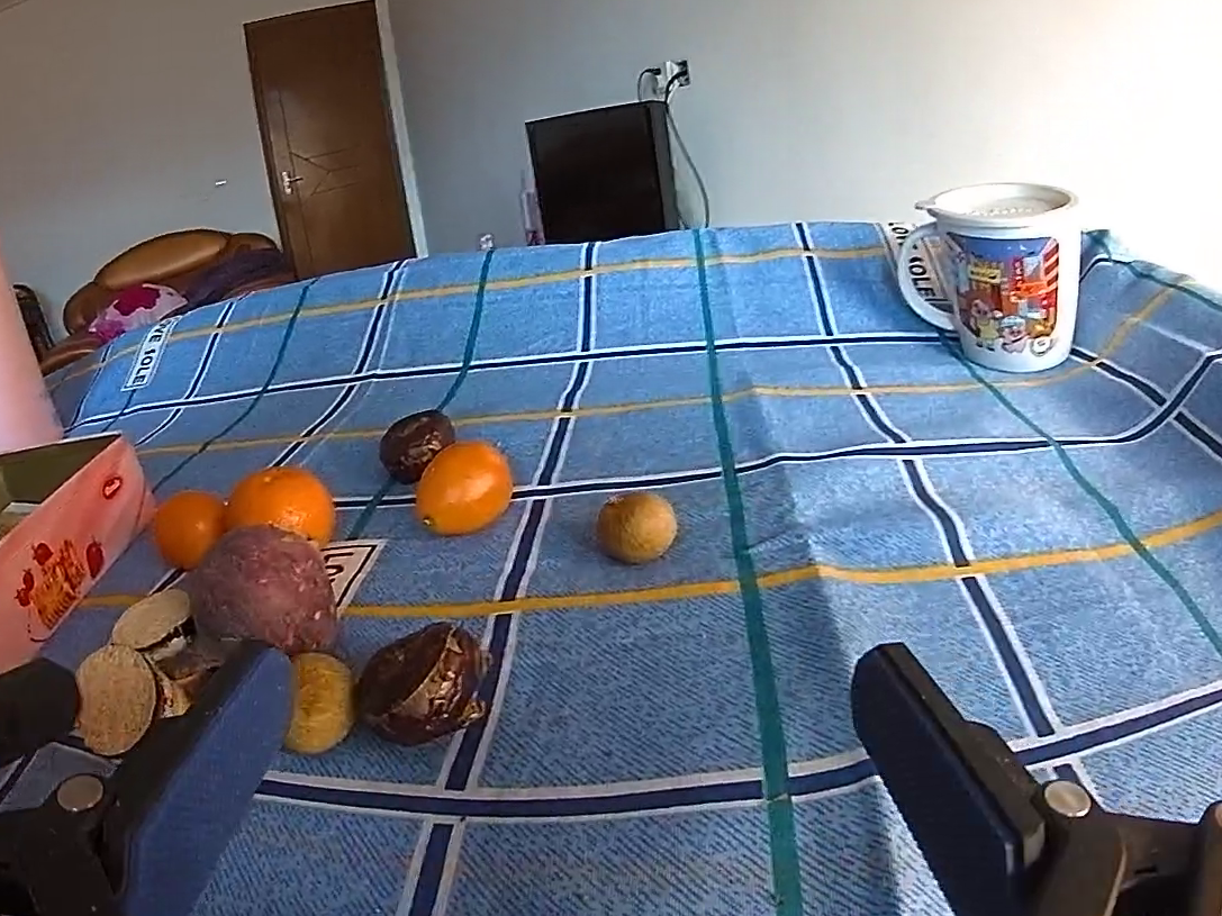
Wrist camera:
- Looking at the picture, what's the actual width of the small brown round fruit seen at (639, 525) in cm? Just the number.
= 2.8
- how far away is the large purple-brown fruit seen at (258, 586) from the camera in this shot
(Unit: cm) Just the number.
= 18.1
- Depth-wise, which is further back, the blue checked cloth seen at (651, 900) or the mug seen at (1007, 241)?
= mug
